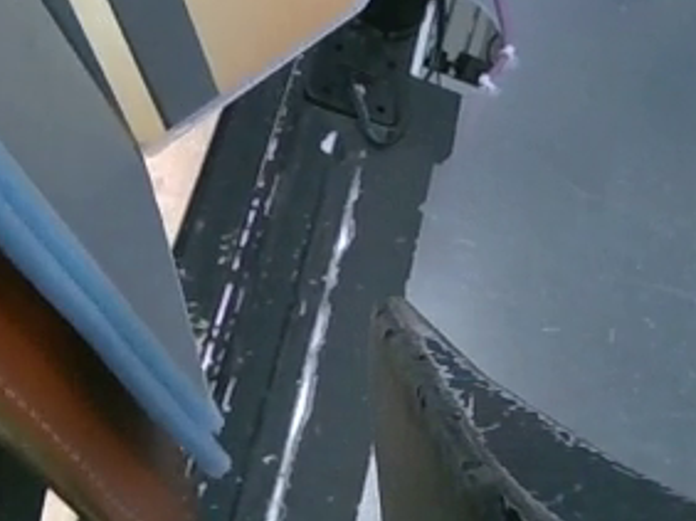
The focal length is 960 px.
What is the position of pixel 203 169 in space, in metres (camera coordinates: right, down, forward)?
(-0.095, -0.060, 0.623)

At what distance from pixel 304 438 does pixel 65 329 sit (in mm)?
475

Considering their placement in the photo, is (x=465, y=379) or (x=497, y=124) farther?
(x=497, y=124)

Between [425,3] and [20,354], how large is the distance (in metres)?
0.617

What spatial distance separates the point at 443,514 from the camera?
0.088 meters

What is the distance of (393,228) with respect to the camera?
25.25 inches

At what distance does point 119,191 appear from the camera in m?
0.142

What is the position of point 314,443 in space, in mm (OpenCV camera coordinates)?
(-20, 104, 569)

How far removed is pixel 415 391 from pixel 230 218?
0.517 metres

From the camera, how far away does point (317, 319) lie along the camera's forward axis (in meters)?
0.600

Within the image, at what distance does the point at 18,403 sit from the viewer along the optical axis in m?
0.086

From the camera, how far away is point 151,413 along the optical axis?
0.124 meters

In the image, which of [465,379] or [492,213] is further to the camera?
[492,213]

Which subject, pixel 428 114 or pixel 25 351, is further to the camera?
pixel 428 114

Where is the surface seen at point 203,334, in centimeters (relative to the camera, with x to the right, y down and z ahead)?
(-8.7, 4.4, 58.1)

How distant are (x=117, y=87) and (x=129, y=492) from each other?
7.9cm

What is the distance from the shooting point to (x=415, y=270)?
634mm

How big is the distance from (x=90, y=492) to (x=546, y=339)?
22.34 inches

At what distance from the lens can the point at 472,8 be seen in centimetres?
73.8

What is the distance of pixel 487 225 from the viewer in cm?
66.5

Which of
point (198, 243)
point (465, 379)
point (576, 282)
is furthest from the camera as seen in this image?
point (576, 282)

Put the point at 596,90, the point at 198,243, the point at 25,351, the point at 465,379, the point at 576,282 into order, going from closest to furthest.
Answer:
1. the point at 25,351
2. the point at 465,379
3. the point at 198,243
4. the point at 576,282
5. the point at 596,90

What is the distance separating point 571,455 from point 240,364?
1.624 ft
